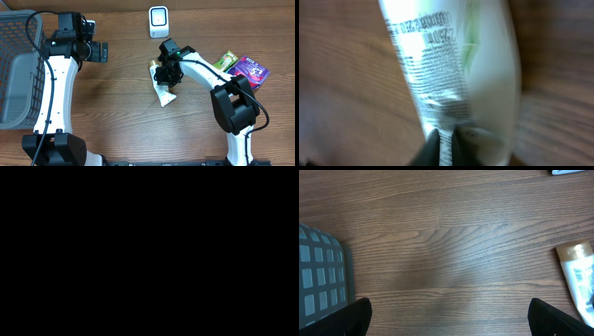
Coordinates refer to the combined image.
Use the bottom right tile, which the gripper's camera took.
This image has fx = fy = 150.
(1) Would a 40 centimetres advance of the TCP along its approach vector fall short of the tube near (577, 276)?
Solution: No.
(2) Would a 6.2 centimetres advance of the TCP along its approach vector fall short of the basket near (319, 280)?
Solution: Yes.
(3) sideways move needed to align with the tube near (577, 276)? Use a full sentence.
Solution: Centering the tool tip on the tube near (577, 276) calls for a sideways translation of 24.3 centimetres to the right.
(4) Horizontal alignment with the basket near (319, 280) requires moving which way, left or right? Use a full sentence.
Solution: In this image, the basket near (319, 280) sits on the gripper's left.
